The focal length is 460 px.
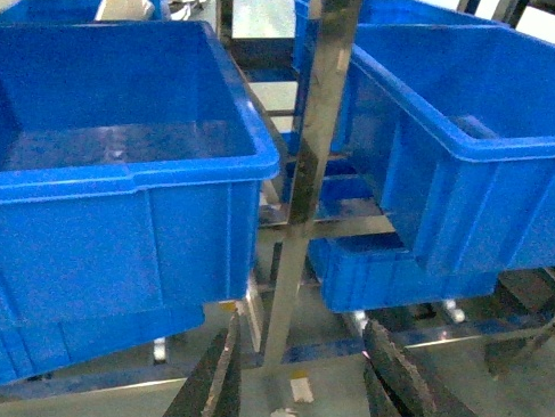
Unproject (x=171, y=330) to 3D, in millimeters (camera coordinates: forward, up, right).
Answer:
(897, -247, -214)

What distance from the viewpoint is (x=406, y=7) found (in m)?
1.217

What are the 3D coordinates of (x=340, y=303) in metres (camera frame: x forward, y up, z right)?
(0.989, -0.208, 0.136)

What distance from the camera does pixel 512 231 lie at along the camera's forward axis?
0.490m

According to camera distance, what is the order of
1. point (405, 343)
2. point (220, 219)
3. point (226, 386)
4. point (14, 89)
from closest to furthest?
point (226, 386) < point (220, 219) < point (14, 89) < point (405, 343)

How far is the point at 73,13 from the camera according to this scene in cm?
104.4

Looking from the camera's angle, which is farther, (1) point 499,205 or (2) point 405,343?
(2) point 405,343

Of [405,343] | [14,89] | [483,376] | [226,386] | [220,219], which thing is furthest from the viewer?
[483,376]

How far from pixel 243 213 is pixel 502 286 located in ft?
3.281

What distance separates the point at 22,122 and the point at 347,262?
0.642m

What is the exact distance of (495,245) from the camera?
498 millimetres

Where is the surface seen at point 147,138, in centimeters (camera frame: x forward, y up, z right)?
(75.8, 11.6, -21.5)

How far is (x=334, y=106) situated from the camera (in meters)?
0.496

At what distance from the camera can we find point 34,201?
12.69 inches

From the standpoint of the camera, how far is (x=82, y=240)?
0.364 m

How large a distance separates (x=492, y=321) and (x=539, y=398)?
1.161 ft

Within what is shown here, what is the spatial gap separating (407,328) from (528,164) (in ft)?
3.127

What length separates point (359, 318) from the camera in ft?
3.267

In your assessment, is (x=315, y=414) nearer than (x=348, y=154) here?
No

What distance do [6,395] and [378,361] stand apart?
0.910 m

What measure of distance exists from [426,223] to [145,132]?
0.493 meters

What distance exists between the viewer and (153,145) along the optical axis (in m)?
0.741

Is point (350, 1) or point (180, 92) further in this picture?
point (180, 92)
